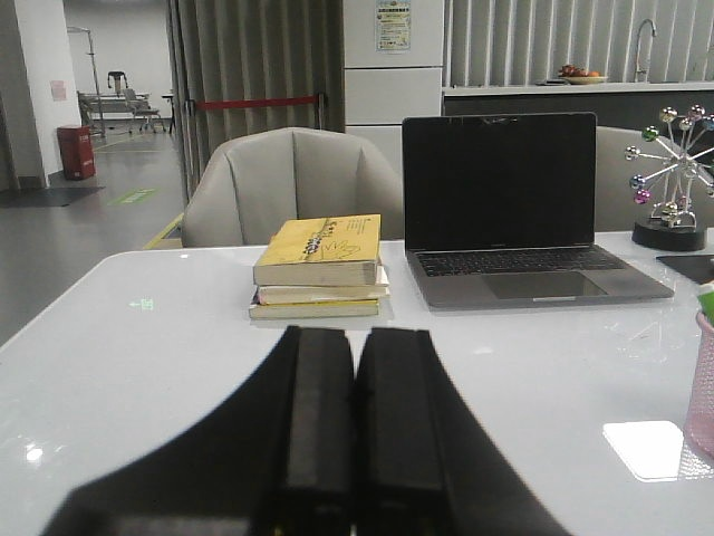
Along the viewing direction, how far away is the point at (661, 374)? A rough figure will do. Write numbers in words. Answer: twenty inches
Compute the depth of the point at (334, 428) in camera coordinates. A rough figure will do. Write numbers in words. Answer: three inches
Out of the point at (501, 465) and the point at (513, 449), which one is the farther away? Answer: the point at (513, 449)
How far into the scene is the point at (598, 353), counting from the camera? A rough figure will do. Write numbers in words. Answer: twenty-two inches
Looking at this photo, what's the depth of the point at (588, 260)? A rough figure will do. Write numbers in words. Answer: thirty-one inches
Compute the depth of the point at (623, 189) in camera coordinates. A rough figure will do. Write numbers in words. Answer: forty-three inches
